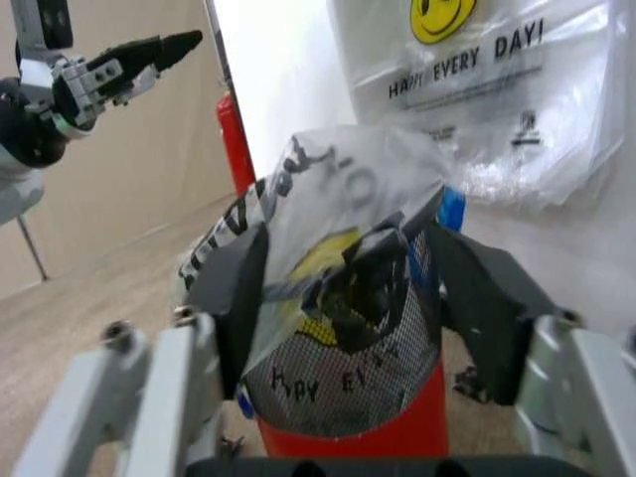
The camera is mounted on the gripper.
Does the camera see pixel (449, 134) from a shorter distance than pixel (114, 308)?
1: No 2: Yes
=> 2: Yes
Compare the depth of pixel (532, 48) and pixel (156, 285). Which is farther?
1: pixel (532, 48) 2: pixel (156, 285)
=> 2: pixel (156, 285)
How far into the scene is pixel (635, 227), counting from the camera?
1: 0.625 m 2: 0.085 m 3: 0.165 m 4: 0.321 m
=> 4: 0.321 m
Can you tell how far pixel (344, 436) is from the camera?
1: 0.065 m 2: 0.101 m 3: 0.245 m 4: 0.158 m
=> 3: 0.245 m
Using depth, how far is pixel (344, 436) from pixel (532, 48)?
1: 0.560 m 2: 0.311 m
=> 2: 0.311 m
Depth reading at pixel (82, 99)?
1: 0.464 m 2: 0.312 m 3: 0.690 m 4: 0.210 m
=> 2: 0.312 m
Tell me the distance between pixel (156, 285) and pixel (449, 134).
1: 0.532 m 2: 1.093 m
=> 2: 1.093 m
